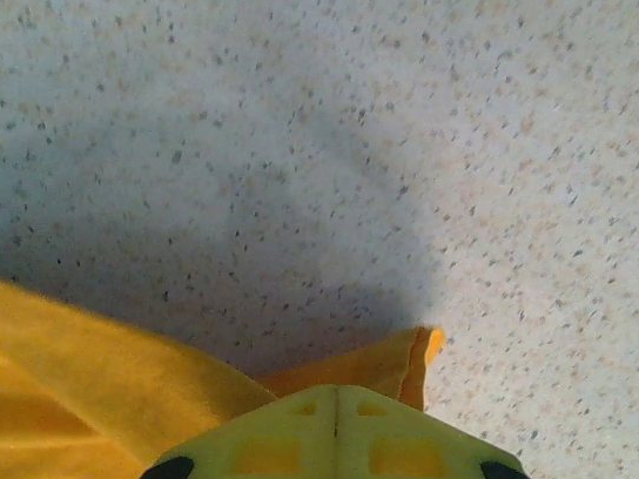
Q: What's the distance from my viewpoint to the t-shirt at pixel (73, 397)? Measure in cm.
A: 17.3 centimetres
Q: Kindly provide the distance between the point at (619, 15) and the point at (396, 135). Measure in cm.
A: 11.8 centimetres
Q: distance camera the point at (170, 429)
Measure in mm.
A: 169 millimetres
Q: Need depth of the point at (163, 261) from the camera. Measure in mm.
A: 188 millimetres
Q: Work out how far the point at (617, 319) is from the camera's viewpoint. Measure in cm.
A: 22.0 centimetres
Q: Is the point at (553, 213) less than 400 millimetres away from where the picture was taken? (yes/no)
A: yes
